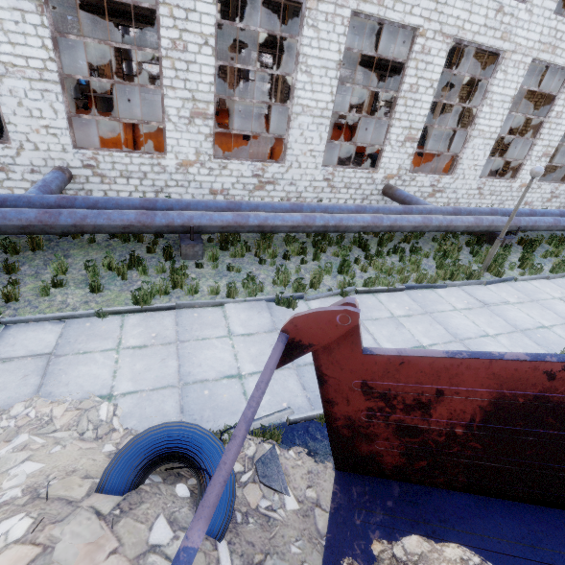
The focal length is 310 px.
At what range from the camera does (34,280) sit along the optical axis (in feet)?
22.2

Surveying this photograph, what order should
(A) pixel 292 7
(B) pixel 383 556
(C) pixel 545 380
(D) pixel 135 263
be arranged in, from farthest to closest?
(A) pixel 292 7 → (D) pixel 135 263 → (B) pixel 383 556 → (C) pixel 545 380

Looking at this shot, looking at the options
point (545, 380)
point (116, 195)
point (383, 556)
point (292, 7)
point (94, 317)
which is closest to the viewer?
point (545, 380)

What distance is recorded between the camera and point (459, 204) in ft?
53.9

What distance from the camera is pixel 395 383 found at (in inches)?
84.8

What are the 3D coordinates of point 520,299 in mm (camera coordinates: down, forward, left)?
(486, 9097, -6968)

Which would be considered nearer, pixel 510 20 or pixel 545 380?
pixel 545 380

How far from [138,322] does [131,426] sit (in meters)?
2.26

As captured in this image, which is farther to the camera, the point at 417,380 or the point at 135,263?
the point at 135,263

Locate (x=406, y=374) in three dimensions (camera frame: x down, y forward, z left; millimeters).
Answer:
(615, 2093, -831)

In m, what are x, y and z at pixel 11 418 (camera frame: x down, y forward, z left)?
(1.83, 4.14, 3.66)

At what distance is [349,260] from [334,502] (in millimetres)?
7347

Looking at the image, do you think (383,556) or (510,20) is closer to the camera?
(383,556)

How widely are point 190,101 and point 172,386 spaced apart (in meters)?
9.38

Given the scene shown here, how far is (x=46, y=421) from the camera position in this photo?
4177 millimetres

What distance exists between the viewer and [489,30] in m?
11.9

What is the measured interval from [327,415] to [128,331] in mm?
4718

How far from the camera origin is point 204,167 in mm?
11383

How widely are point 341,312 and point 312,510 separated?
10.2 feet

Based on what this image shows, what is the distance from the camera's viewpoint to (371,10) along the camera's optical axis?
10.3 meters

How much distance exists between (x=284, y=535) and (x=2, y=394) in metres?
4.36

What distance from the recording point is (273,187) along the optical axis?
12.7 meters

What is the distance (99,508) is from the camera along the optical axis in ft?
9.44
